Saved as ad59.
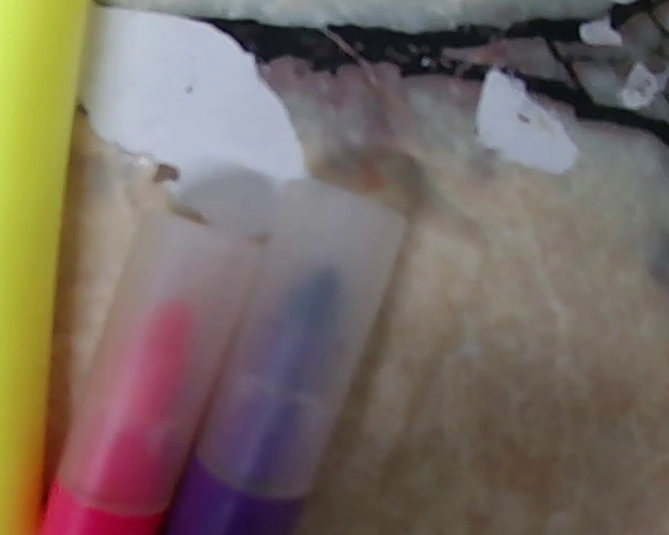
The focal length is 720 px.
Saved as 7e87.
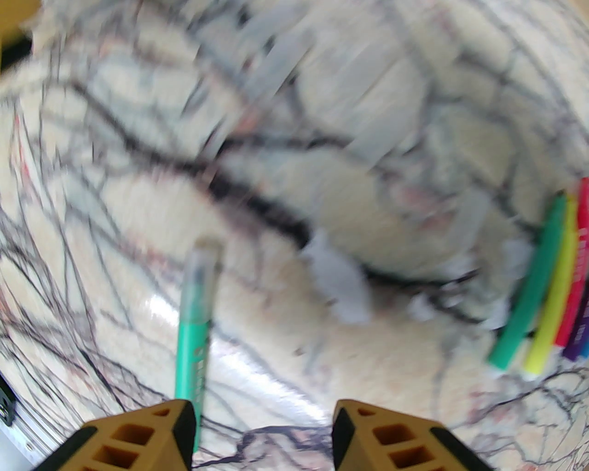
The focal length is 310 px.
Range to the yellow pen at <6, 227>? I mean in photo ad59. about 8.1 cm
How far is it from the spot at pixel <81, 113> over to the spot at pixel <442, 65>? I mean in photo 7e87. about 22.4 cm
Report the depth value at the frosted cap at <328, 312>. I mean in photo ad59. about 8.7 cm
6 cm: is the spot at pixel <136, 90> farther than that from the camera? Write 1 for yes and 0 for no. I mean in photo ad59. 1
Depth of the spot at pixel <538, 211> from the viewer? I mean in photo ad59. about 9.2 cm
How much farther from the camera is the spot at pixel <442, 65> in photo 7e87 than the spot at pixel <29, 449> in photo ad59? 4.8 cm
